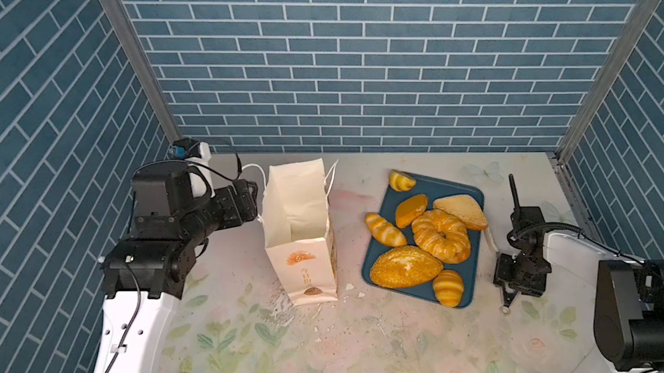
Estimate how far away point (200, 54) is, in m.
1.02
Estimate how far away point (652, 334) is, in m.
0.48
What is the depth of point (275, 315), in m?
0.91
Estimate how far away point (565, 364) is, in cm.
84.9
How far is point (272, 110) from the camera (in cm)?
116.4
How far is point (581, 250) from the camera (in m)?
0.61
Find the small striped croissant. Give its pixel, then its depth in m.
(449, 286), 0.910 m
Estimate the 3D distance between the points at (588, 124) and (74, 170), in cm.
130.5
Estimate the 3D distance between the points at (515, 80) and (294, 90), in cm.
60.5
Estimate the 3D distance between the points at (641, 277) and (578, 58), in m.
0.70
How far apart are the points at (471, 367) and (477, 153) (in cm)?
67.6
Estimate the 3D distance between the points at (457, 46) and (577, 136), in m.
0.51
